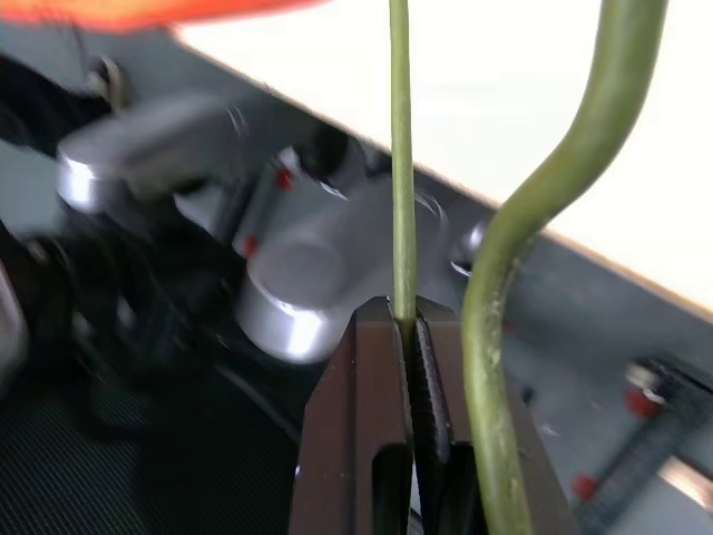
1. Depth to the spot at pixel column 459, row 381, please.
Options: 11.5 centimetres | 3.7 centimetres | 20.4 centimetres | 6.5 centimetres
6.5 centimetres
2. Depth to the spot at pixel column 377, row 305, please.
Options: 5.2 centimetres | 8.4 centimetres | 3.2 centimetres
8.4 centimetres
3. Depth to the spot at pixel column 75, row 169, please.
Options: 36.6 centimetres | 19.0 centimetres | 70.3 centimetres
36.6 centimetres
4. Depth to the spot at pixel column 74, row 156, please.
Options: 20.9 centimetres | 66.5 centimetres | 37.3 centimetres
37.3 centimetres
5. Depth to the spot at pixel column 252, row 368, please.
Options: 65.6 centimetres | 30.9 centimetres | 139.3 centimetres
30.9 centimetres
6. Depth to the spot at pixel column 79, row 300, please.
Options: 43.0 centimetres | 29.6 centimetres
29.6 centimetres
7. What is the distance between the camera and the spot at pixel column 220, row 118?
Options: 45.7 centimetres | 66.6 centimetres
45.7 centimetres
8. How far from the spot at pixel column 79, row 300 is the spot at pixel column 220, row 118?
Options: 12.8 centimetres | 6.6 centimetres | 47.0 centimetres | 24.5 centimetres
24.5 centimetres
